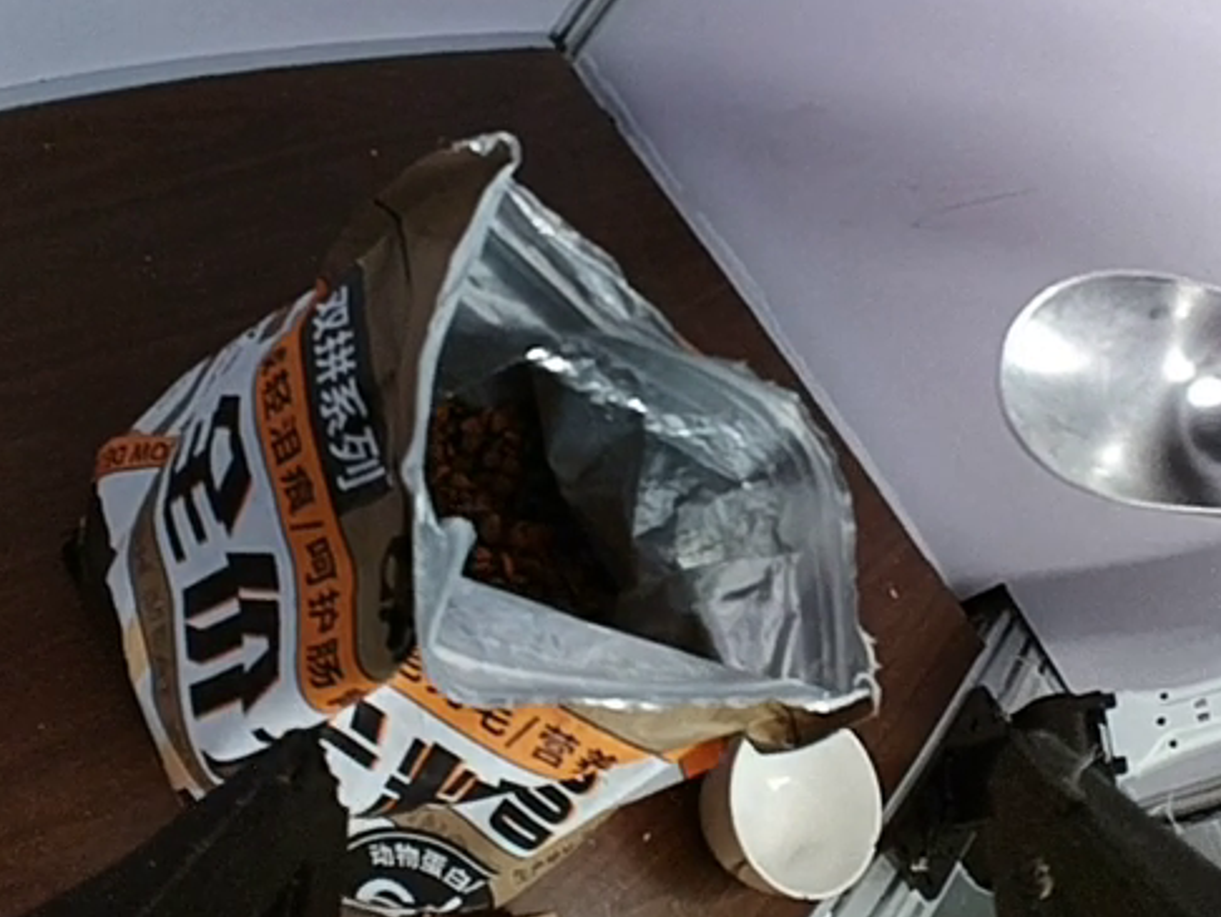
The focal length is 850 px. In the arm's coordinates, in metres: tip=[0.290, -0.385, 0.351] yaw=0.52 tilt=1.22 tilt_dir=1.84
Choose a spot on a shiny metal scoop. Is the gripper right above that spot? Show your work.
Shiny metal scoop: pixel (1159, 390)
Going straight down, the gripper lands at: (257, 872)
Offset right in the picture ≈ 0.126 m
Offset up in the picture ≈ 0.095 m
Picture right, in the arm's axes = (cos(yaw), sin(yaw)) = (cos(0.52), sin(0.52)) = (0.868, 0.497)
Picture up, in the arm's axes = (-sin(yaw), cos(yaw)) = (-0.497, 0.868)
Move = offset right · picture right + offset up · picture up = 0.126 · (0.868, 0.497) + 0.095 · (-0.497, 0.868) = (0.062, 0.145) m
Goal = tip + move = (0.290, -0.385) + (0.062, 0.145) = (0.352, -0.240) m
Length of the move = √(0.062² + 0.145²) = 0.158 m
Lined up (within 0.02 m)? 0.158 ≥ 0.02, so no
